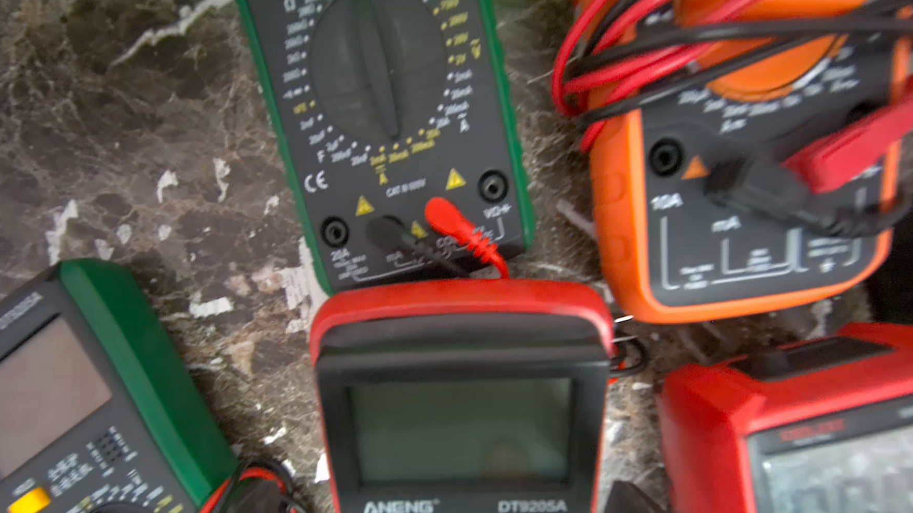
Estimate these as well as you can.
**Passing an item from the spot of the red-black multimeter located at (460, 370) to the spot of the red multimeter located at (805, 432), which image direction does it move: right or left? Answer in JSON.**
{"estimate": "right"}

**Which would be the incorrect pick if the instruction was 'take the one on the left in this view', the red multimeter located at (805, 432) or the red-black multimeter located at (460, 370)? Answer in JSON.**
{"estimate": "the red multimeter"}

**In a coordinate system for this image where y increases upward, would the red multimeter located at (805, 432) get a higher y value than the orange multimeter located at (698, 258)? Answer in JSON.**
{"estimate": "no"}

